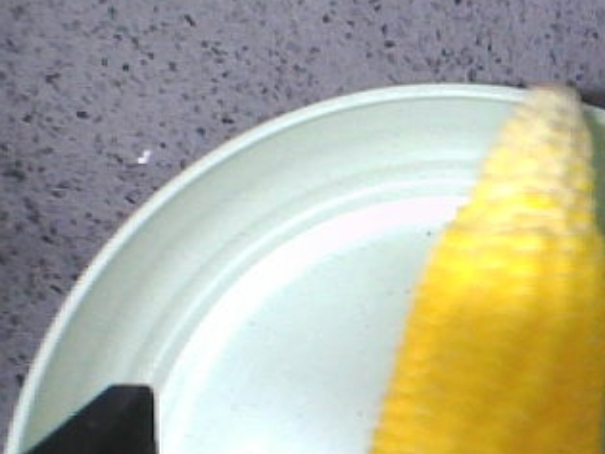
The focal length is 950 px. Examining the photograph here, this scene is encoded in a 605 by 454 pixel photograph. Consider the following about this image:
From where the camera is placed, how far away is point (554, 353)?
17.2cm

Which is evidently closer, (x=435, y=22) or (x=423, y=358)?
(x=423, y=358)

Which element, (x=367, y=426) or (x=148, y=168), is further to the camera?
(x=148, y=168)

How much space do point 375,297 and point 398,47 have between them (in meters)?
0.065

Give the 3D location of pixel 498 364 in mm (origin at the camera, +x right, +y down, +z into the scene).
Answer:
(36, 26, 173)

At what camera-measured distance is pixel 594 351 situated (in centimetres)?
17.5

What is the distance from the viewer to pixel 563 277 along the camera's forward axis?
175 mm

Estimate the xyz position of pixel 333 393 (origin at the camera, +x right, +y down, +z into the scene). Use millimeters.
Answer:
(7, 39, 223)

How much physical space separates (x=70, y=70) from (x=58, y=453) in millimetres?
183

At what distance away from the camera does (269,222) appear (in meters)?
0.229

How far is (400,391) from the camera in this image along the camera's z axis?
7.28 inches

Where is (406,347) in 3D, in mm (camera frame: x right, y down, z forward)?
(21, 24, 188)

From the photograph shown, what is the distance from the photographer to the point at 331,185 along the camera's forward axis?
225mm

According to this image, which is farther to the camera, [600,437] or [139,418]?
[600,437]

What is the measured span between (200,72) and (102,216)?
0.150 ft

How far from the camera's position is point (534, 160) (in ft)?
0.609

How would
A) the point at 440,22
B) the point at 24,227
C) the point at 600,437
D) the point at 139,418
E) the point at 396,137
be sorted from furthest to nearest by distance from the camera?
the point at 24,227 > the point at 440,22 > the point at 396,137 > the point at 600,437 > the point at 139,418

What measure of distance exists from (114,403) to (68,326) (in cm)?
11.9

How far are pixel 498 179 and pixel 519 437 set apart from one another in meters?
0.051

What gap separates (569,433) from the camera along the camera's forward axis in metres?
0.170

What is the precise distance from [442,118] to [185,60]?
0.258ft

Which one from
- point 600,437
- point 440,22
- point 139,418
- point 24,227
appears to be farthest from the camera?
point 24,227

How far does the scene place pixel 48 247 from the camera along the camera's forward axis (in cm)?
25.6
